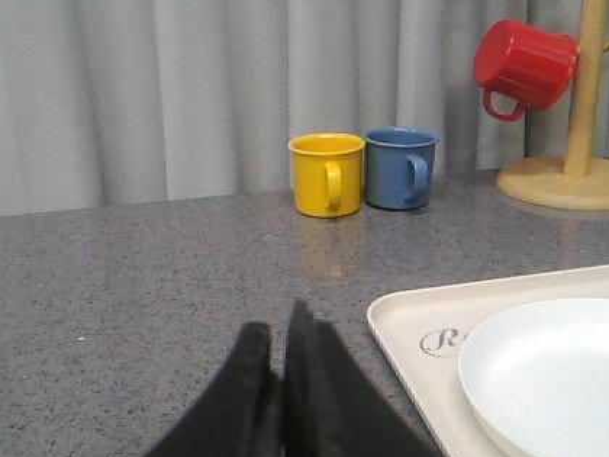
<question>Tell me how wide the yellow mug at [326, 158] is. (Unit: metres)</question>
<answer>0.065 m.</answer>
